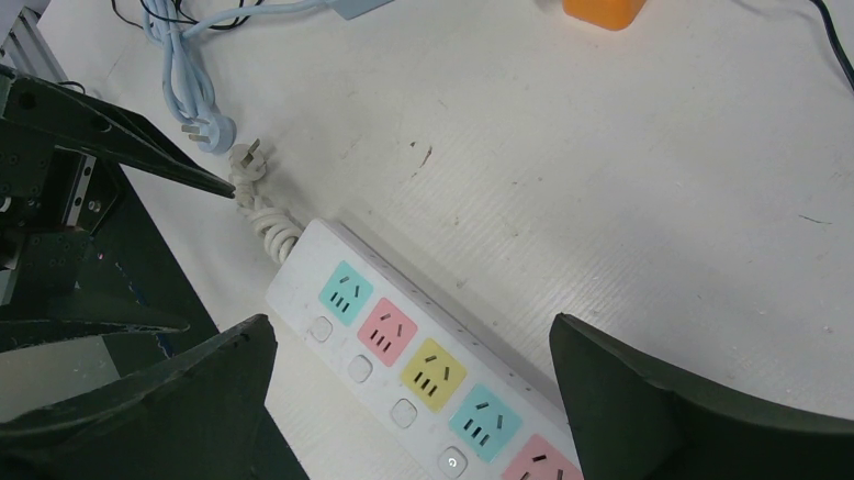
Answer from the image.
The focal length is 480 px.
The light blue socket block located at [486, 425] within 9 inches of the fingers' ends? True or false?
True
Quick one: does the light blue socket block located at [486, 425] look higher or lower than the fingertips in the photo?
Lower
